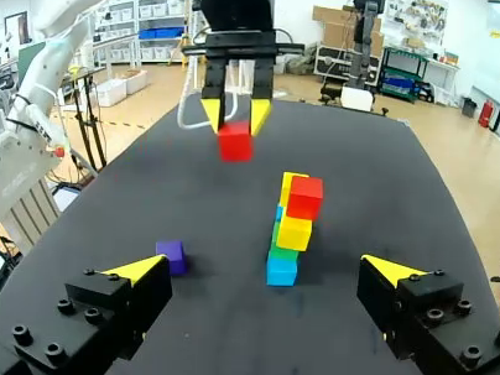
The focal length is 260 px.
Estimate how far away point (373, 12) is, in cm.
204.3
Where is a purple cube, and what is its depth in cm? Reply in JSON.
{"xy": [165, 248], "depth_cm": 27.1}
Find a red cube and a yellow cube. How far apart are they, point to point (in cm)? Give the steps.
Red cube: pixel (306, 196), depth ≈ 23.5 cm
Yellow cube: pixel (295, 233), depth ≈ 24.3 cm
Gap across the image ≈ 3.8 cm
Depth gap = 24.3 − 23.5 = 0.8 cm
Distance = √(gap across the image² + depth gap²) = √(3.8² + 0.8²) = 3.9 cm
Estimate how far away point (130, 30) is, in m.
3.896
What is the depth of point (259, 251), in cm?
32.0
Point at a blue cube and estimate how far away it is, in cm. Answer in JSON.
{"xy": [281, 270], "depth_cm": 26.7}
